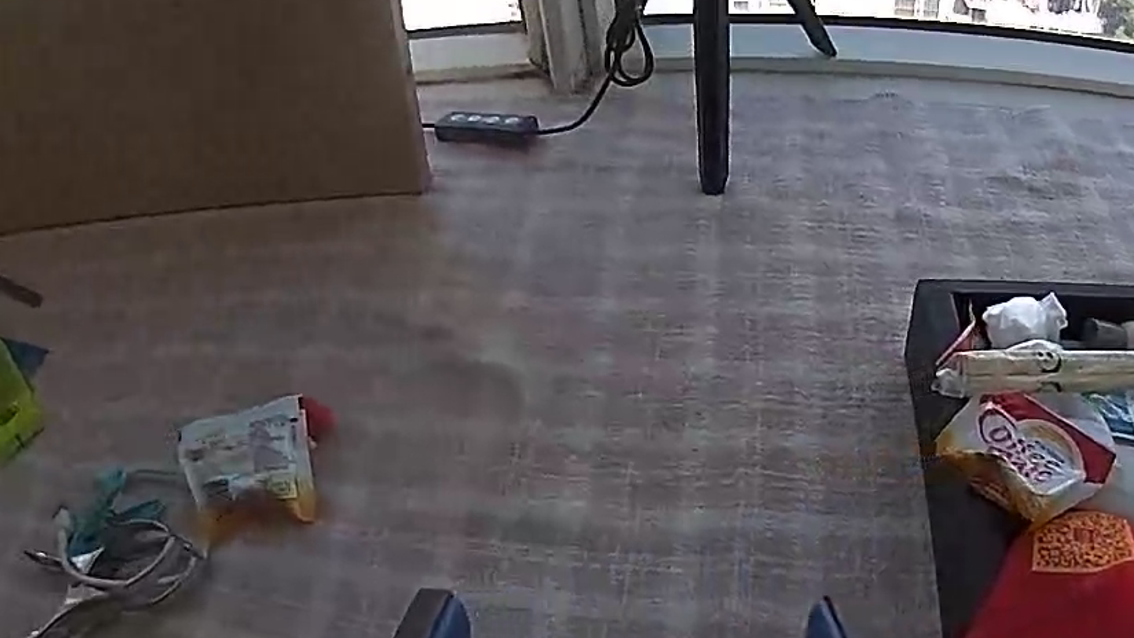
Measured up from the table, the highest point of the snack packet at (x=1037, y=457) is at 61mm.
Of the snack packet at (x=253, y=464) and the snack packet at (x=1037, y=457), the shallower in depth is the snack packet at (x=1037, y=457).
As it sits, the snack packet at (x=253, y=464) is 27mm tall.
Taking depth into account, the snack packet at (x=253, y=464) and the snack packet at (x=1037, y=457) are 309mm apart.
